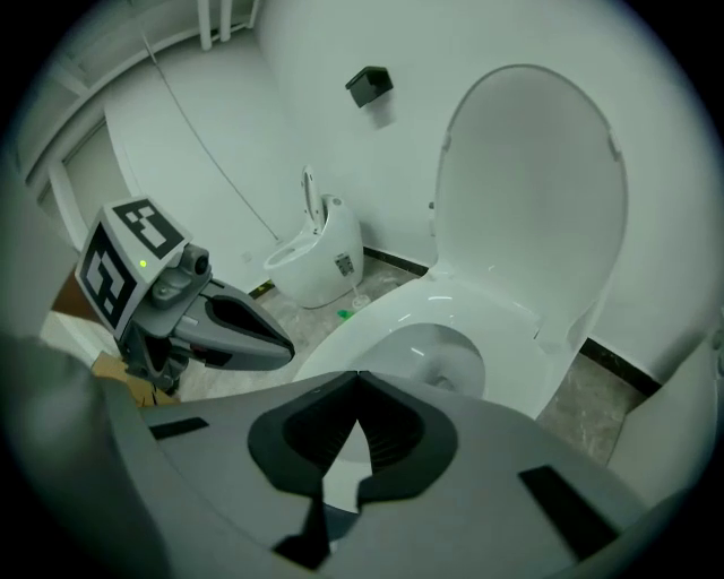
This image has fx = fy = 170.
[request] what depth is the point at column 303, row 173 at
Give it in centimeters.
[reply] 91.4
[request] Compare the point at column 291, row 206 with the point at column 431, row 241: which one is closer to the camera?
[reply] point at column 431, row 241
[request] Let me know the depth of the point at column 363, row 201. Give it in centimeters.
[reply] 112.5
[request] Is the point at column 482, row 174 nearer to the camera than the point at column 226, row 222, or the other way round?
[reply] point at column 482, row 174
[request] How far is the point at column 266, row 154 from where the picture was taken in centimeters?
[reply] 117.0
